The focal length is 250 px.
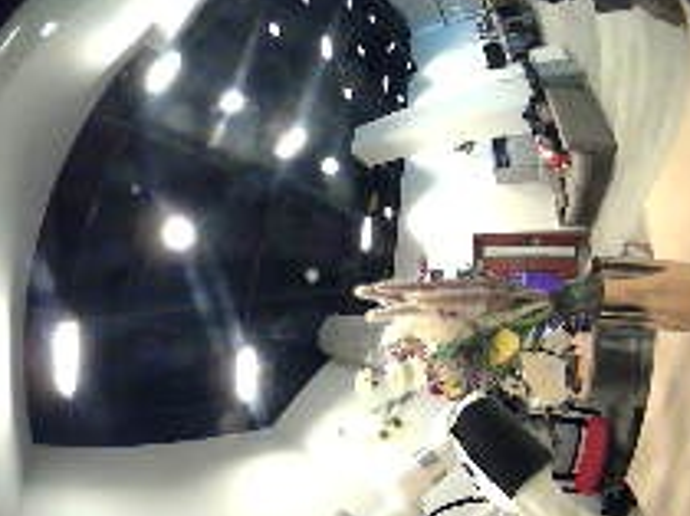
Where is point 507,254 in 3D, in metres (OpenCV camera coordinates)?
(2.588, -0.141, 3.549)

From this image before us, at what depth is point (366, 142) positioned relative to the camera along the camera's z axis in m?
4.087

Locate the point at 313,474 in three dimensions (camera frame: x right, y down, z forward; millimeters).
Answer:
(-336, 2072, 1827)

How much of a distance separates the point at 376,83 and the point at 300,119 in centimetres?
260.2

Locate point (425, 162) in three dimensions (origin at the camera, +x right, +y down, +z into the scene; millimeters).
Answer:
(1620, -2009, 4935)

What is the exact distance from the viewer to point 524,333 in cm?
26.9

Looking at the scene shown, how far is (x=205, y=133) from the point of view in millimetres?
2613

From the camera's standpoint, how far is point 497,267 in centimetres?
359.1

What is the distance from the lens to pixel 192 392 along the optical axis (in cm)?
230.2

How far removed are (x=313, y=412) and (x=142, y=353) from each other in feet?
7.189

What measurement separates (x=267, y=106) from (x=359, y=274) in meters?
2.962

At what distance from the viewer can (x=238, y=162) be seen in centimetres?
292.5

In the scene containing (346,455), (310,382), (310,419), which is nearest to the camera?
(346,455)

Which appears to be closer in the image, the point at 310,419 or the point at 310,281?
the point at 310,419

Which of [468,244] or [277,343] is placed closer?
[277,343]

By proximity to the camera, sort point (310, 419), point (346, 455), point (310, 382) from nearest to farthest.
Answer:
1. point (346, 455)
2. point (310, 419)
3. point (310, 382)

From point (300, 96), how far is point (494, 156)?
10.508 ft

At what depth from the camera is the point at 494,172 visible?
144.51 inches

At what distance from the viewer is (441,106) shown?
10.468 ft

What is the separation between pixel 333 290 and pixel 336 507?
296.8 cm

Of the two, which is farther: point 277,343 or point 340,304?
point 340,304

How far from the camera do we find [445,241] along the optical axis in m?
4.212

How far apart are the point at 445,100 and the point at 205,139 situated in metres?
3.179
